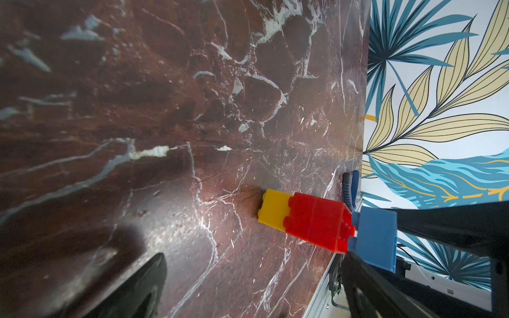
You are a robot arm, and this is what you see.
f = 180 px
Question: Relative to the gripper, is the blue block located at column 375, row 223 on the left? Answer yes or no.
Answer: No.

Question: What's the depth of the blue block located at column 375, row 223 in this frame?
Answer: About 11 centimeters.

